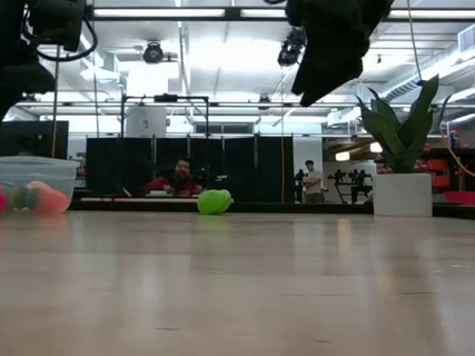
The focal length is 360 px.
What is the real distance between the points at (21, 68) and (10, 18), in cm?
9.8
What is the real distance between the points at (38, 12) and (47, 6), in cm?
1.5
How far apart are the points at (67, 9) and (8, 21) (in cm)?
7.5
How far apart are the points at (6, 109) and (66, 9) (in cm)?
15.4
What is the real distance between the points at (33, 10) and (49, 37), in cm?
3.7
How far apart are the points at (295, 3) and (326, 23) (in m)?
0.076
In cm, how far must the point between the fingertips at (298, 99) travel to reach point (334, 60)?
7.1
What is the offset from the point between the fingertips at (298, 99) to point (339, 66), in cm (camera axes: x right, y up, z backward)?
5.9, 4.6, -1.7
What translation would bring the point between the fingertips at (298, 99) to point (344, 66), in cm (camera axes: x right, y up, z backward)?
6.5, 4.7, -1.9
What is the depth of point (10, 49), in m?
0.466
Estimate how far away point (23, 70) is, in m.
0.413
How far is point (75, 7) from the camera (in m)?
0.490
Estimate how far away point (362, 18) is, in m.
0.355
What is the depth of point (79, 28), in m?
0.493
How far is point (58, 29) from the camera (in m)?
0.487
